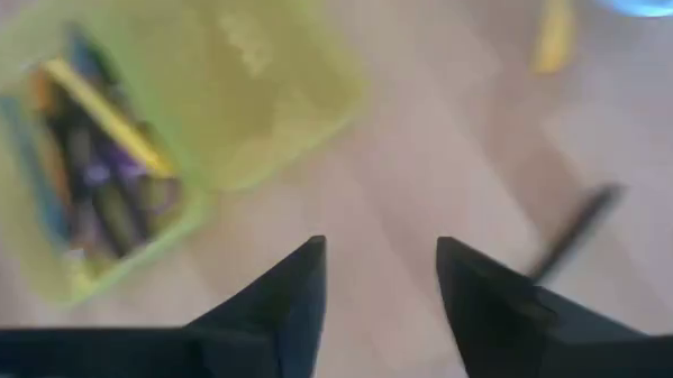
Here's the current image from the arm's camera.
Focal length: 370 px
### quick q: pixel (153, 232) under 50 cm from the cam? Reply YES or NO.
YES.

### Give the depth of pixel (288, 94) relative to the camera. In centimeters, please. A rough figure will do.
29

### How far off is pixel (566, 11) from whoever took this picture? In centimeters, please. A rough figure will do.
27

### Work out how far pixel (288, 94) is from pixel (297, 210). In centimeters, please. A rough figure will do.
9

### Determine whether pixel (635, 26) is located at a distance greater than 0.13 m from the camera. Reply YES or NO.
YES.

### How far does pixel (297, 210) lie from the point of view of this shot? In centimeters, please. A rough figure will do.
28

